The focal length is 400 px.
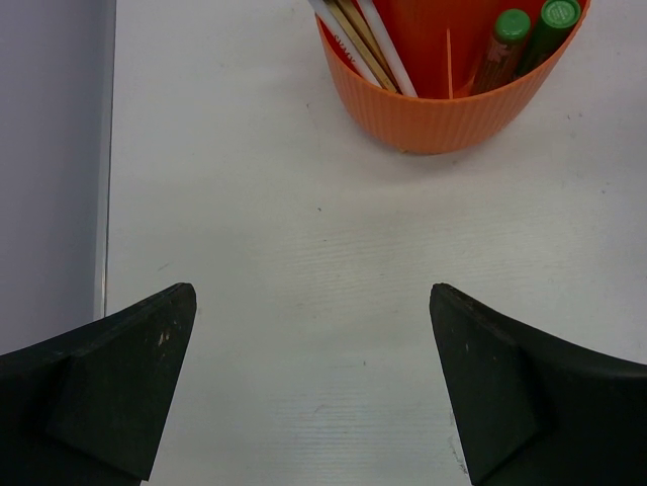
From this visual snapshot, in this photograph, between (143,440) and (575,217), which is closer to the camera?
(143,440)

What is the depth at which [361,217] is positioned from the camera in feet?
0.970

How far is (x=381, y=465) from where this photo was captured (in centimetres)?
26.3

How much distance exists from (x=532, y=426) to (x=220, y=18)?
0.387 metres

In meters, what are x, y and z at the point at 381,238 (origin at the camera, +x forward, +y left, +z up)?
(0.290, -0.041, 0.007)

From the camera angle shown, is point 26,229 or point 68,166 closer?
point 26,229

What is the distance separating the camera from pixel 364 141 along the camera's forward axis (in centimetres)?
30.5

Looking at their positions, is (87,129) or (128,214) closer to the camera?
(128,214)

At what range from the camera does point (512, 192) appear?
28.0cm

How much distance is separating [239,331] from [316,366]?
0.211 feet

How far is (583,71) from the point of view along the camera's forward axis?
28.6 cm

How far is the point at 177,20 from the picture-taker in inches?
14.07

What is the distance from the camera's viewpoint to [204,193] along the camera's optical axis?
32.2cm

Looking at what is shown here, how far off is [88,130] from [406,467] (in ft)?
1.302

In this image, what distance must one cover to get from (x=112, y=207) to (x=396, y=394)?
27.5 cm

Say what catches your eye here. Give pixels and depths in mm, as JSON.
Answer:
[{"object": "tub", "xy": [445, 111], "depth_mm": 211}, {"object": "grey wall", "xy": [51, 152], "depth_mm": 334}]

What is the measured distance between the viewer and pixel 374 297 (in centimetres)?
28.4

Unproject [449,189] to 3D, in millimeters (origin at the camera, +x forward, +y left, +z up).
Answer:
(288, -90, 42)
